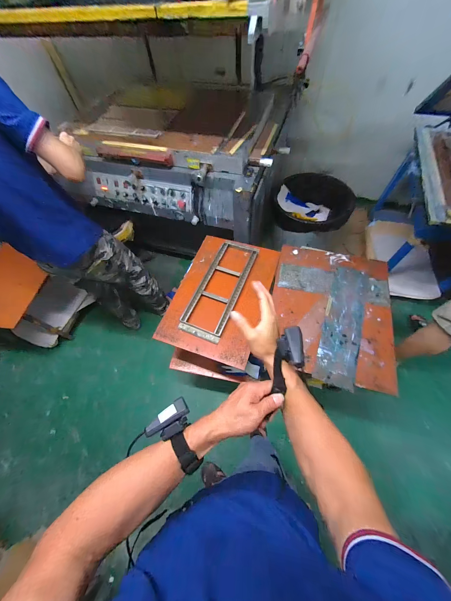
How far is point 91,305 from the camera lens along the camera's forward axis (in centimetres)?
163.5

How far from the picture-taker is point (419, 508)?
1182 mm

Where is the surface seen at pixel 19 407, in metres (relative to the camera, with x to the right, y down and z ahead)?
(-1.332, 0.693, 1.394)

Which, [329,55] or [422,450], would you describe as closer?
[422,450]

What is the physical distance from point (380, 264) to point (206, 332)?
2.939ft

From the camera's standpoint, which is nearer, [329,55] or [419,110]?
[419,110]

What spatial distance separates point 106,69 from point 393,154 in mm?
2185

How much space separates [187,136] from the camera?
3.432 ft

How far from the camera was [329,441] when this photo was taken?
0.332m

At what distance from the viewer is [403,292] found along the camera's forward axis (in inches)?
64.22

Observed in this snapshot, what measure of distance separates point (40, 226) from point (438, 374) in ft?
8.089

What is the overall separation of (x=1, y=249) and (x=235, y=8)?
6.485ft

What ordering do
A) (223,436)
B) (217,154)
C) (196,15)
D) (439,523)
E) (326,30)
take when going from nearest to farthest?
(223,436)
(196,15)
(217,154)
(439,523)
(326,30)

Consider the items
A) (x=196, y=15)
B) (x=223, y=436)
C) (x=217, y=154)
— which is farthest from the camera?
(x=217, y=154)

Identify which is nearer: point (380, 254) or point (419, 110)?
point (419, 110)

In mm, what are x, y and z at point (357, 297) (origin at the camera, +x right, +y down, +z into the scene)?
(616, -12, 1009)

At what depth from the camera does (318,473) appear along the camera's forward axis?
1.056 feet

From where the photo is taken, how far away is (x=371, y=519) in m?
0.279

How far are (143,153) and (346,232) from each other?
1.677 metres

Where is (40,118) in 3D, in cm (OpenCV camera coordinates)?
(-50.1, -49.1, 58.3)

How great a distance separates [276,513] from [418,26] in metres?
2.362

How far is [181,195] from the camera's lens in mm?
1144

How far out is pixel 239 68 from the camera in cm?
134.6
